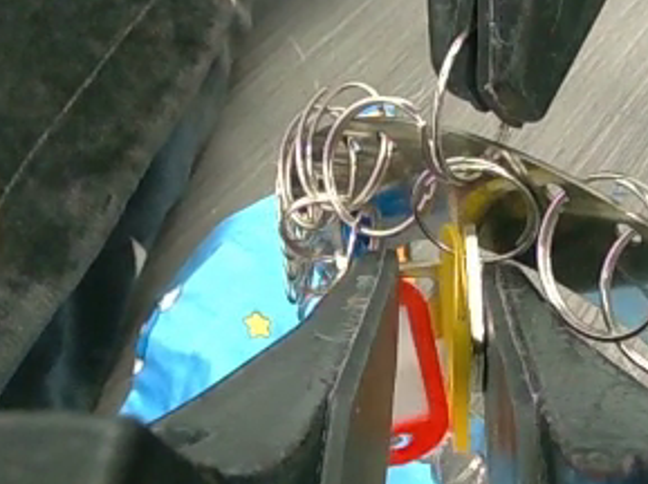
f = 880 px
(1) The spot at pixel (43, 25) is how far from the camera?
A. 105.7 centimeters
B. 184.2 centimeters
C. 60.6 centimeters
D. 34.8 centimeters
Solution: D. 34.8 centimeters
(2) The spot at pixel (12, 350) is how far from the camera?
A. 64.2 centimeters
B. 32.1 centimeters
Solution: B. 32.1 centimeters
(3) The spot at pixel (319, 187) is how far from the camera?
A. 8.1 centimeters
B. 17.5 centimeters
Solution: B. 17.5 centimeters
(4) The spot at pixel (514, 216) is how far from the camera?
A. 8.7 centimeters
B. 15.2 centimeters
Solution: B. 15.2 centimeters
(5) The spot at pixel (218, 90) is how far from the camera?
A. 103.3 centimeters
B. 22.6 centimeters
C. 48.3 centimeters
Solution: C. 48.3 centimeters
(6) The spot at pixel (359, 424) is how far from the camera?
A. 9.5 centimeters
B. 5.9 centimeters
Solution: A. 9.5 centimeters
